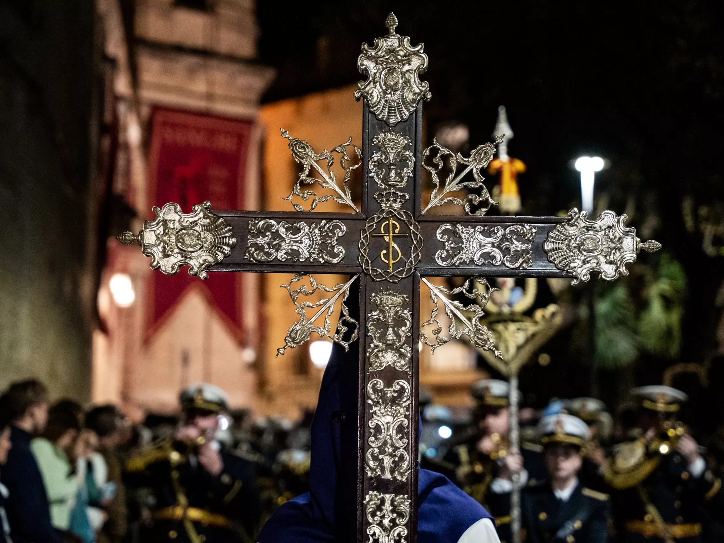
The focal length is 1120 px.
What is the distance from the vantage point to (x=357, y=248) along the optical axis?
13.1 ft

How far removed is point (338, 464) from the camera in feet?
12.9

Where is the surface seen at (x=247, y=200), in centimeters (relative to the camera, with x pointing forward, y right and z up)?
(2633, -268, 168)

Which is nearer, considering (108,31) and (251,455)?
(251,455)

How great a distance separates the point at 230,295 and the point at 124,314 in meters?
3.86

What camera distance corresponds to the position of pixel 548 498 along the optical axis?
7.34m

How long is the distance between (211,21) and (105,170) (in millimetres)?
10816

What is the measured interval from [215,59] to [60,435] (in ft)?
70.7

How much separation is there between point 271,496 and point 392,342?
7.14 m

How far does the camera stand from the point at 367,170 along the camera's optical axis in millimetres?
4020

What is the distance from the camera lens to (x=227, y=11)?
29305 millimetres

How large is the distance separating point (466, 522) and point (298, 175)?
1.34 m

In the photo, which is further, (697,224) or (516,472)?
(697,224)

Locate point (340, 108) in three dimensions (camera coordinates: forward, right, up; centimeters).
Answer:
(3675, -71, 534)

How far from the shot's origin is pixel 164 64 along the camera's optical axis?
2740 centimetres

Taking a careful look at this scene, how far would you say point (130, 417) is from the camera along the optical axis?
62.2 ft

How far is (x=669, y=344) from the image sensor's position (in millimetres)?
16697

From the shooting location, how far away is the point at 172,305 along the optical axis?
22.2 m

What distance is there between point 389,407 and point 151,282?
19389 mm

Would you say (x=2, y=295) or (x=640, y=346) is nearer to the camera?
(x=2, y=295)

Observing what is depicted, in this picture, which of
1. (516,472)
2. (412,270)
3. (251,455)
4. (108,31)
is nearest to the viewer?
(412,270)

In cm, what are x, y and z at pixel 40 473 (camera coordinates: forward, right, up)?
(678, -193, -122)

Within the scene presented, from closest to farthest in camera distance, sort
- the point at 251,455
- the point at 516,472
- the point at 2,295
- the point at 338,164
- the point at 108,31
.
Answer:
the point at 516,472, the point at 251,455, the point at 2,295, the point at 108,31, the point at 338,164
